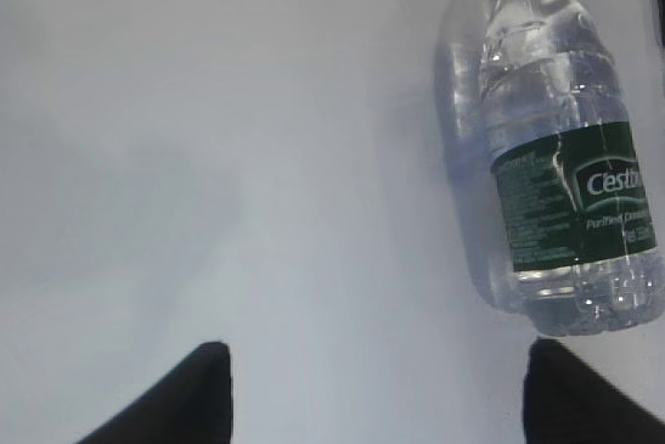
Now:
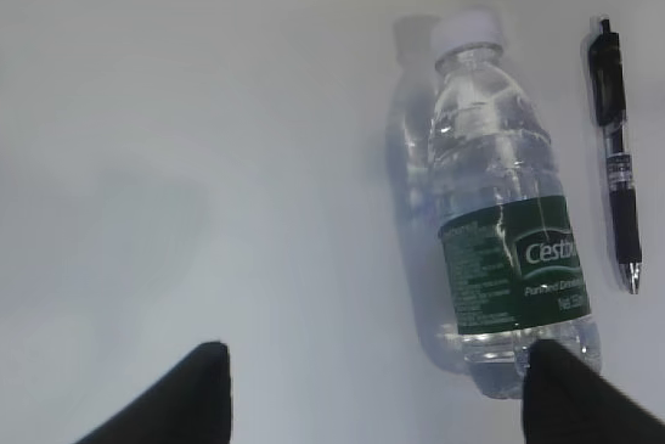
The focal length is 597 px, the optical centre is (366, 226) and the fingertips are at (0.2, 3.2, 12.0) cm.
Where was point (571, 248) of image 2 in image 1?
[637, 178]
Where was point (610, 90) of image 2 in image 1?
out of view
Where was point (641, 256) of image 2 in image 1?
out of view
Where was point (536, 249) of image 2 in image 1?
[599, 180]
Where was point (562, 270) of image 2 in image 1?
[626, 201]
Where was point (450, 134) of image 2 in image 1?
[503, 61]
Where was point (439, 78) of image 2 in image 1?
[491, 0]
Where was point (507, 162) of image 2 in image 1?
[565, 88]
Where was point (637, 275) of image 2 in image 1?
out of view
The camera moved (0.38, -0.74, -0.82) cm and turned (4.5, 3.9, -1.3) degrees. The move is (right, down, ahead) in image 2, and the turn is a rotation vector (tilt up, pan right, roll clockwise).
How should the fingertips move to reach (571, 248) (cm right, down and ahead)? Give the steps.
Match in image 1: (637, 178)
Lens distortion: small, but there's too little parallax to triangulate reliably
Depth by eye ~ 26.4 cm
Right of the camera = (x - centre x) * depth / focal length = (571 - 366) * 26.4 / 597 = 9.1 cm
Down from the camera = (y - centre y) * depth / focal length = (248 - 226) * 26.4 / 597 = 1.0 cm
From the fingertips = (right, down, depth) - fingertips = (9.1, 1.0, 26.4) - (0.2, 3.2, 12.0) = (8.9, -2.2, 14.4) cm
Would closing now pinch that exact spot? no
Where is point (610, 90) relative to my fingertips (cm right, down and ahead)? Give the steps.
Match in image 1: out of view, so can't triangulate
Depth by eye ~ 31.9 cm
Right of the camera = (x - centre x) * depth / focal length = (610 - 366) * 31.9 / 597 = 13.0 cm
Down from the camera = (y - centre y) * depth / focal length = (90 - 226) * 31.9 / 597 = -7.3 cm
From the fingertips = (right, down, depth) - fingertips = (13.0, -7.3, 31.9) - (0.2, 3.2, 12.0) = (12.8, -10.5, 19.9) cm
Would closing now pinch that exact spot? no
